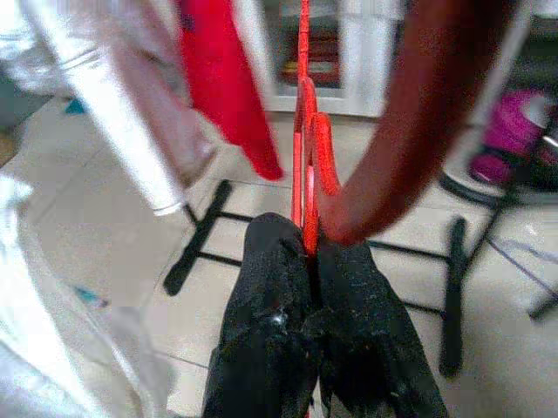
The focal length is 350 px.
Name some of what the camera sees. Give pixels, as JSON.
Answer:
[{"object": "hanger wire", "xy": [307, 175]}]

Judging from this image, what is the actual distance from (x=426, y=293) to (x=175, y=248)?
680 millimetres

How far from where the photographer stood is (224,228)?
40.50 inches

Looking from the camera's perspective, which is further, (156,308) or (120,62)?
(156,308)

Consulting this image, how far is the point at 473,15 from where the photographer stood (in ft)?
0.15

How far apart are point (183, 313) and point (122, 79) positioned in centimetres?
63.2

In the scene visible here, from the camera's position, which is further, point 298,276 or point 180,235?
point 180,235

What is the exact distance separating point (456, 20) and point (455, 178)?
107.6 cm

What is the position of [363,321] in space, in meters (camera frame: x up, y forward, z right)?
(-0.020, 0.060, 0.014)

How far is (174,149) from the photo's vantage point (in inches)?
21.27

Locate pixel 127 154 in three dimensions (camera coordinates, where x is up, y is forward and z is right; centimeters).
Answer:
(6.5, 46.2, -19.9)

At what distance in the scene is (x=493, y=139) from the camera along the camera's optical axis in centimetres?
93.5

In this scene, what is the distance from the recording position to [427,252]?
87.4 cm

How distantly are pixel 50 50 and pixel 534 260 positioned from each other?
1.05 meters

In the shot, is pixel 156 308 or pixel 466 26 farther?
pixel 156 308

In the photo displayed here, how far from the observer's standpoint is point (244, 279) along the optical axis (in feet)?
0.22

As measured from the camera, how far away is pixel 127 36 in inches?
17.76

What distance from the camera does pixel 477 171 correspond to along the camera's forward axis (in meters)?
0.99
